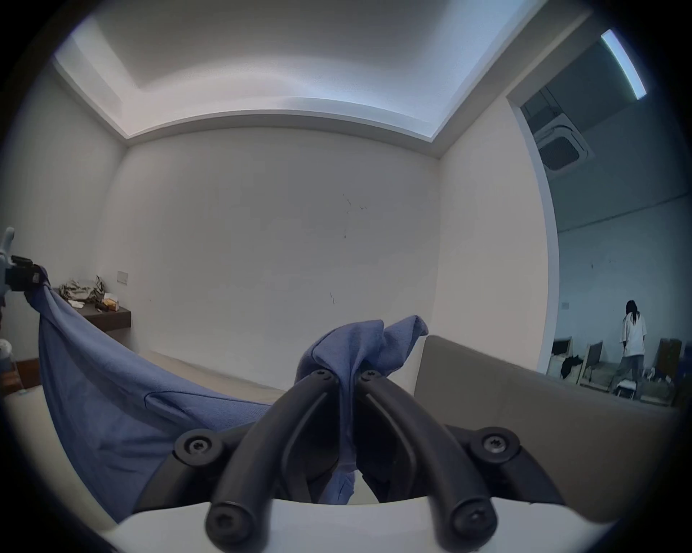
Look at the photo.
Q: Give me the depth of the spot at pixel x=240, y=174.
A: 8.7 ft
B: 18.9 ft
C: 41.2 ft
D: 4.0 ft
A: D
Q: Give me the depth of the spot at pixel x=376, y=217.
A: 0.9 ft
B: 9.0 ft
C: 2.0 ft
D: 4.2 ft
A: D
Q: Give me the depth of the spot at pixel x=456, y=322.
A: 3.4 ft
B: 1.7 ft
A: A
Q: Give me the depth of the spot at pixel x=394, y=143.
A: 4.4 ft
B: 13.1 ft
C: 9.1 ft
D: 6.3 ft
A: A
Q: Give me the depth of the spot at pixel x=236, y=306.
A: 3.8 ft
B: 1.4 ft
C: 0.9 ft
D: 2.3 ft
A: A
